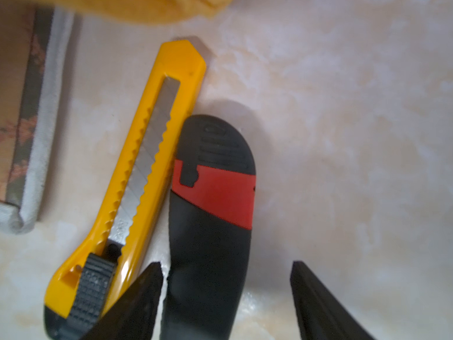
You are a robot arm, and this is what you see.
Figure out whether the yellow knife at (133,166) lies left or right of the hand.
left
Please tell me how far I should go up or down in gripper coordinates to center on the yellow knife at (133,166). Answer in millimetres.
44 millimetres up
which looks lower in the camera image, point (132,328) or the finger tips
point (132,328)
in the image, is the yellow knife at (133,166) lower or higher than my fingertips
higher
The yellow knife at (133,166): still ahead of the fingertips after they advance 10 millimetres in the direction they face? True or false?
true
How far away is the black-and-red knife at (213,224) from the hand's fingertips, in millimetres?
28 millimetres
